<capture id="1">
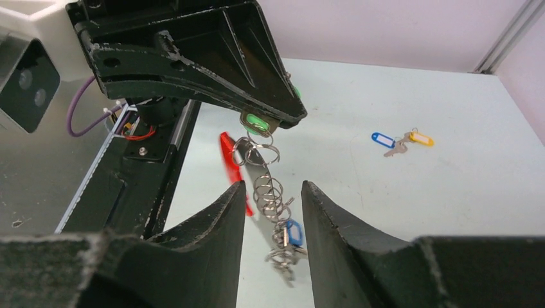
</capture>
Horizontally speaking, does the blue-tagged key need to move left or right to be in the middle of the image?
left

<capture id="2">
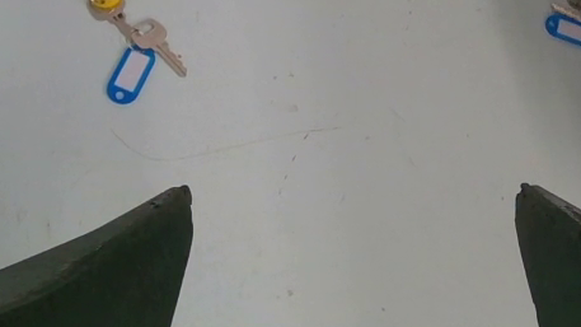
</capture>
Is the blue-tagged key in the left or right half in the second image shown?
left

